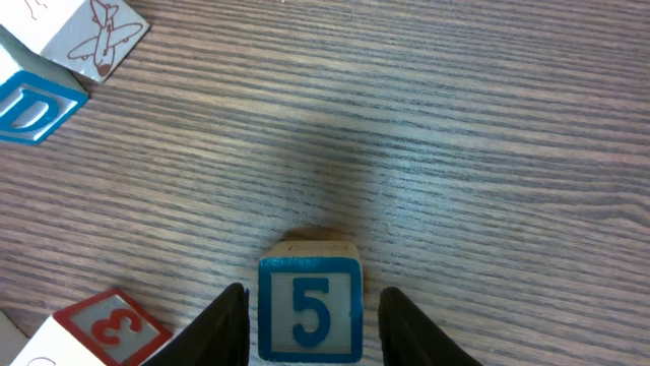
[INFO] point (x=478, y=46) z-depth (mm): 125
[INFO] range to point (x=137, y=259) (mm): 128
[INFO] Distance (point (x=137, y=259), point (x=262, y=129)) (mm): 70
